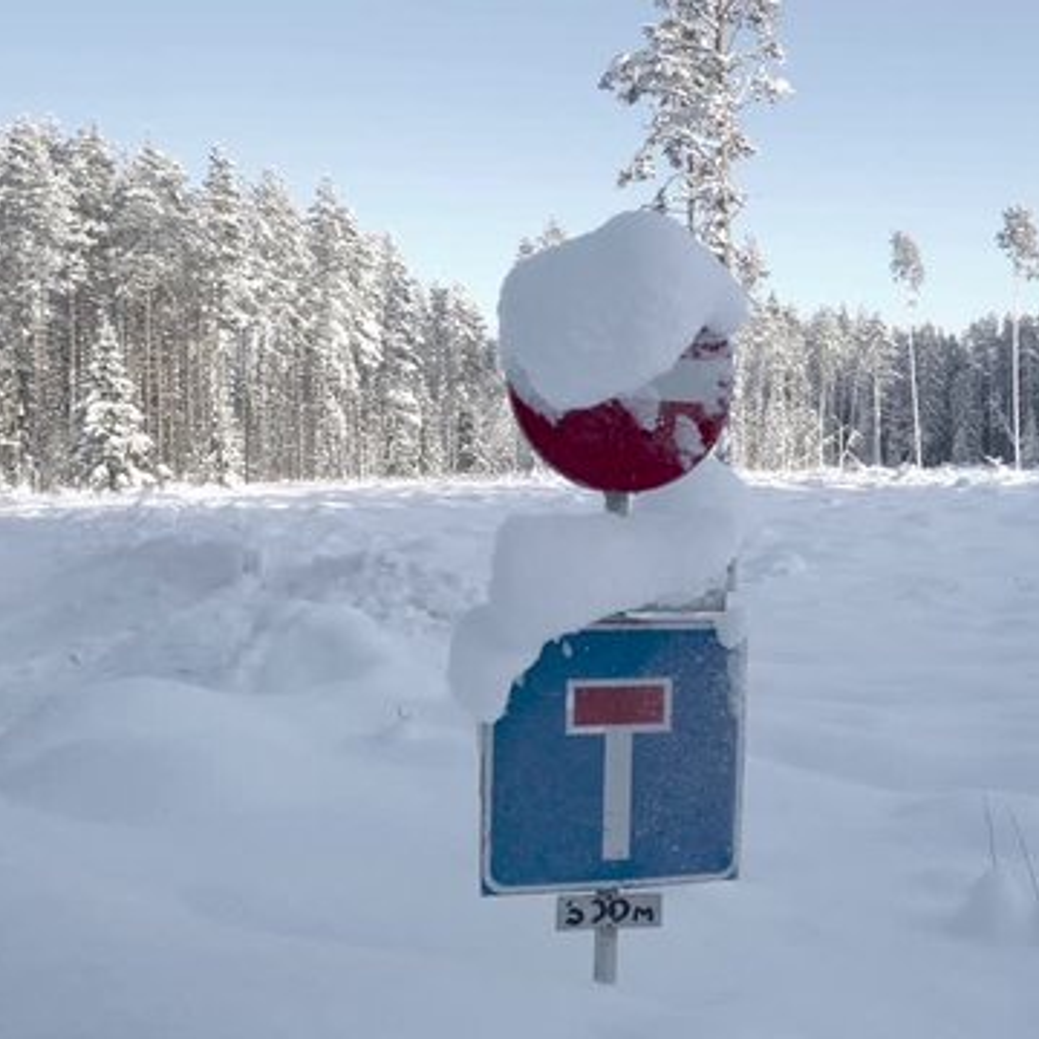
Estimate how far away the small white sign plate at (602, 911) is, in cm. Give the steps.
Endpoints: (554, 913), (662, 907)
Real size ≈ 23.5 cm
Size in pixels = √((662 - 554)² + (913 - 907)²) = 108 px
Focal length ≈ 1000 px
Distance from the camera = focal length × real size / size in pixels = 1000 × 23.5 / 108 = 217.6 cm
